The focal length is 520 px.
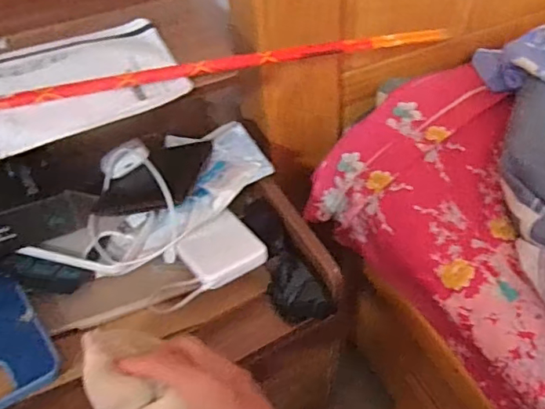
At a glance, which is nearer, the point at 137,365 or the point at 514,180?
the point at 137,365

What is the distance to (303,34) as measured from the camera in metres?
0.580

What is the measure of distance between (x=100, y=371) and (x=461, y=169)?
43.3cm

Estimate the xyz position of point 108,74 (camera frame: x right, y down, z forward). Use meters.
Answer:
(-0.130, -0.107, 0.472)

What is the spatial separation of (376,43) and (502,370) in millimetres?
343

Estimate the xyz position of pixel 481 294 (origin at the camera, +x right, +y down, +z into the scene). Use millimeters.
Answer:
(217, 93, 498)

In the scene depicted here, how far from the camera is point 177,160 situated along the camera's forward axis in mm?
674

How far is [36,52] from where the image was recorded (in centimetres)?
50.2

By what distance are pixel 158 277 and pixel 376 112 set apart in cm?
32.7

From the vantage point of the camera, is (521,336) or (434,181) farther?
(434,181)

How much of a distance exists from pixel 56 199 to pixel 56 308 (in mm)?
104

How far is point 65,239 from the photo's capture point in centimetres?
56.9

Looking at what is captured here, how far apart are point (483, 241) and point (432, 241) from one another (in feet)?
0.202

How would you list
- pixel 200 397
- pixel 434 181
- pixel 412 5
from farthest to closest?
pixel 412 5
pixel 434 181
pixel 200 397

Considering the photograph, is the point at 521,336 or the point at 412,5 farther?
the point at 412,5

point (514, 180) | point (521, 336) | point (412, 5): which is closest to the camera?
point (521, 336)

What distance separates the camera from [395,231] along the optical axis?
55.8 cm

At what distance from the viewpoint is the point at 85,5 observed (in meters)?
0.528

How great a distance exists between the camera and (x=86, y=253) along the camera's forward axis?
56.2 cm

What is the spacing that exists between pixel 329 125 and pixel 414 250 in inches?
8.82

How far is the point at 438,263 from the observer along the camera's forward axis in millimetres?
523

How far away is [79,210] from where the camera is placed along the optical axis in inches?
22.18

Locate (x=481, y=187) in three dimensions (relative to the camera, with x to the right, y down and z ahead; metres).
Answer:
(0.254, -0.021, 0.586)
